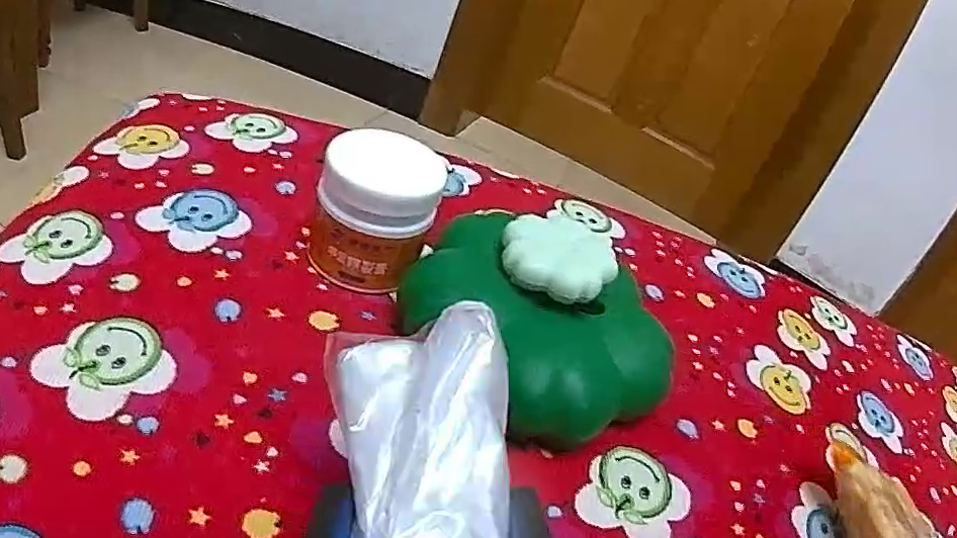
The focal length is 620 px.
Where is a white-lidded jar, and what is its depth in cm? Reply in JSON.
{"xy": [380, 187], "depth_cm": 18.4}
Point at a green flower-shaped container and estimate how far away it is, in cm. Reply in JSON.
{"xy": [588, 365], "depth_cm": 18.2}
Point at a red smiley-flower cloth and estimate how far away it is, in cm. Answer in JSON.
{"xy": [77, 461], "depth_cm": 13.3}
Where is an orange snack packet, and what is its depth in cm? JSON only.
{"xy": [891, 534], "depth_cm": 15.9}
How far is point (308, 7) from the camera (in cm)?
149.7
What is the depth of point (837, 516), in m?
0.196
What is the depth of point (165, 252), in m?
0.193
